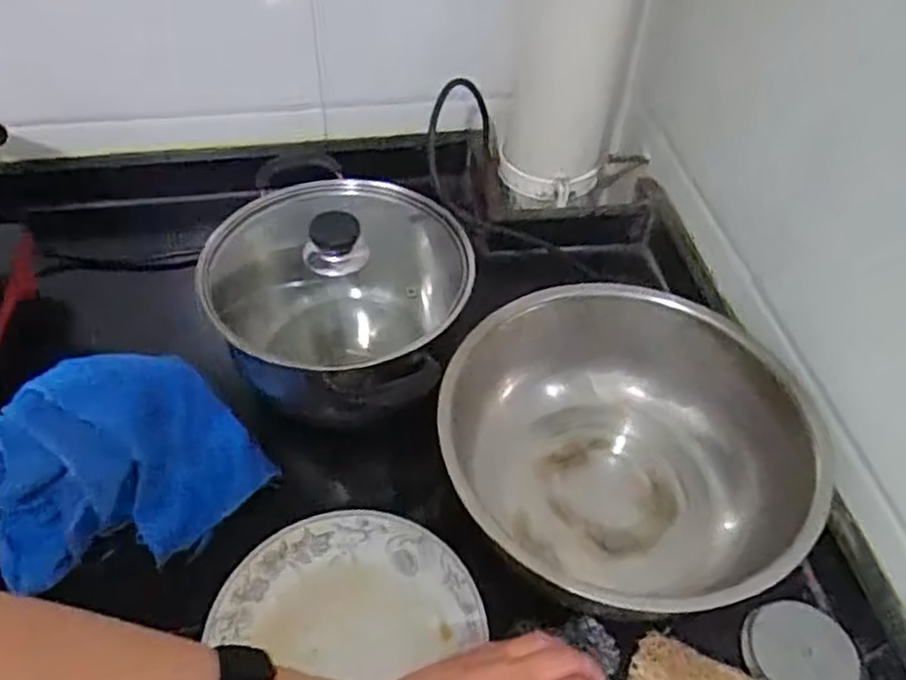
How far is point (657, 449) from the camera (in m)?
0.528
